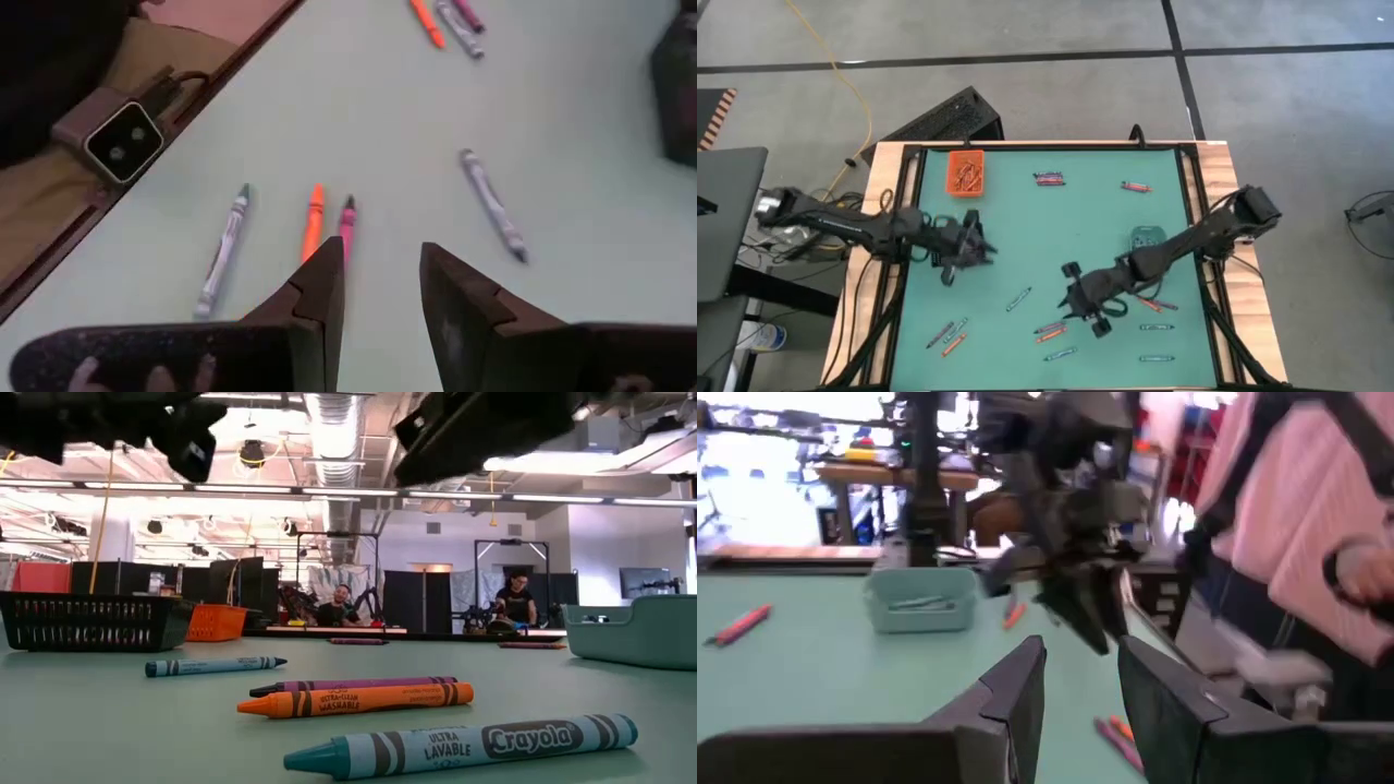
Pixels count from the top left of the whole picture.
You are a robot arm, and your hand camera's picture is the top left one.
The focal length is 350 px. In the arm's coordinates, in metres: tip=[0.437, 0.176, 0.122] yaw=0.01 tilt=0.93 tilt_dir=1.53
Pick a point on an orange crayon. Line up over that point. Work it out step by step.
Orange crayon: at (314, 221)
Where the gripper would land: (362, 325)
Offset right in the picture: about -0.028 m
Offset up in the picture: about 0.056 m
Picture right, in the arm's axes = (cos(yaw), sin(yaw)) = (cos(0.01), sin(0.01)) = (1.000, 0.010)
Picture up, in the arm's axes = (-sin(yaw), cos(yaw)) = (-0.010, 1.000)
Move = offset right * picture right + offset up * picture up = -0.028 * (1.000, 0.010) + 0.056 * (-0.010, 1.000) = (-0.029, 0.056) m
Target = tip + move = (0.437, 0.176) + (-0.029, 0.056) = (0.408, 0.232) m
Distance to move = sqrt((-0.029)^2 + 0.056^2) = 0.063 m
Already lined up (within 0.02 m)? 0.063 >= 0.02, so no
